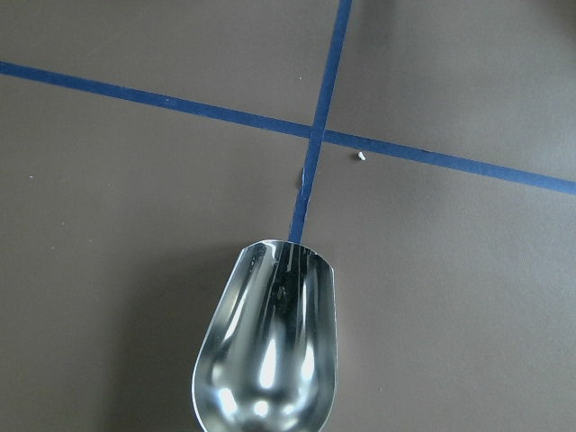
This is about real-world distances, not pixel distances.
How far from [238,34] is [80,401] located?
1.032 ft

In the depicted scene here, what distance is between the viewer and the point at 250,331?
30.0cm

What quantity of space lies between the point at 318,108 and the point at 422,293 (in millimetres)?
169

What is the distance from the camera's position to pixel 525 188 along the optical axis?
1.095ft

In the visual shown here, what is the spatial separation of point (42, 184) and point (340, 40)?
26.5 centimetres

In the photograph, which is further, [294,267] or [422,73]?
[422,73]

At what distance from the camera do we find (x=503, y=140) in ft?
1.10

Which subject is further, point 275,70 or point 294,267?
point 275,70

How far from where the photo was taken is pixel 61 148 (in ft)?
1.09

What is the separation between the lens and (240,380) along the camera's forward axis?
0.30 metres

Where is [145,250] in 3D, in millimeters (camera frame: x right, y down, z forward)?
(-113, 28, 327)

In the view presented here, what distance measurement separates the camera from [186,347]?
12.71 inches

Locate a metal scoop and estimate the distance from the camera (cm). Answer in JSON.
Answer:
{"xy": [267, 342], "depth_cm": 30.1}

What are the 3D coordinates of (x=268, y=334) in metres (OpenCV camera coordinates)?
(-0.015, 0.087, 0.302)

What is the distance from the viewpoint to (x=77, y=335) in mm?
322

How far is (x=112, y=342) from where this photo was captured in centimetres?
32.2

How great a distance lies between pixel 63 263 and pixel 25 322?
54 mm

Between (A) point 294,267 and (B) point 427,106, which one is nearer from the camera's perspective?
(A) point 294,267
